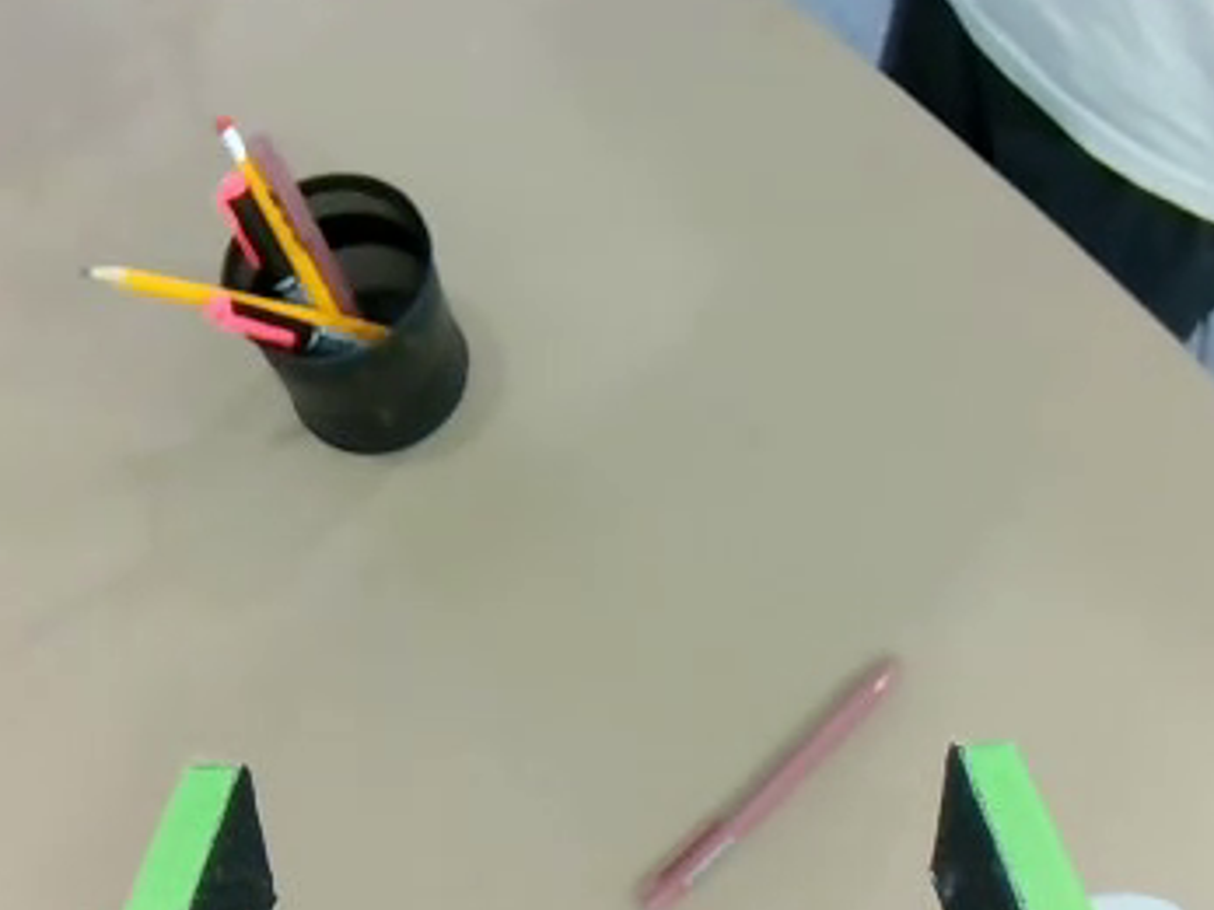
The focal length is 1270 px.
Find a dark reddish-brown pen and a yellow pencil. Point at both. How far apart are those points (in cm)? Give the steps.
Dark reddish-brown pen: pixel (676, 876), depth ≈ 46.9 cm
Yellow pencil: pixel (365, 327), depth ≈ 51.5 cm
Difference across the image ≈ 24.8 cm
Depth difference = 51.5 − 46.9 = 4.6 cm
Distance = √(difference across the image² + depth difference²) = √(24.8² + 4.6²) = 25.2 cm
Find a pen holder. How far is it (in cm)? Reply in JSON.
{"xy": [365, 397], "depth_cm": 49.8}
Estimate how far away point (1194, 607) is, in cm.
49.8
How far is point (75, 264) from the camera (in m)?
0.597
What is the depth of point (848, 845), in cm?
47.5
